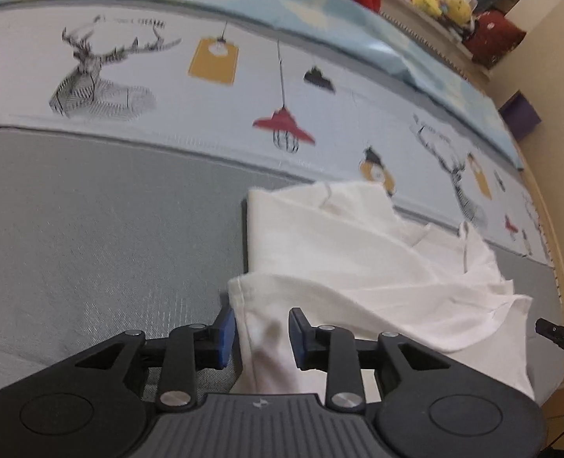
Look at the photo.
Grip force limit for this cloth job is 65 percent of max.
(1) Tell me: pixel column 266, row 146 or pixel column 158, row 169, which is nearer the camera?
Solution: pixel column 158, row 169
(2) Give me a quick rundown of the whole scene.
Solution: A crumpled white cloth, possibly a garment, lies on a grey surface with a pale printed band showing a deer and other small motifs. Black gripper parts fill the bottom of the view. Some colorful patterned items are partly visible at the top right.
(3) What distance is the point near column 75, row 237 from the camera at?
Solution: around 7.1 in
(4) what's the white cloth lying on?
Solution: a grey surface with a printed pale band
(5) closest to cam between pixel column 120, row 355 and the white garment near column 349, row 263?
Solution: pixel column 120, row 355
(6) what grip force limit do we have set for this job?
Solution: 65 percent of max
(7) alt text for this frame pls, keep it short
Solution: Black gripper over a crumpled white cloth
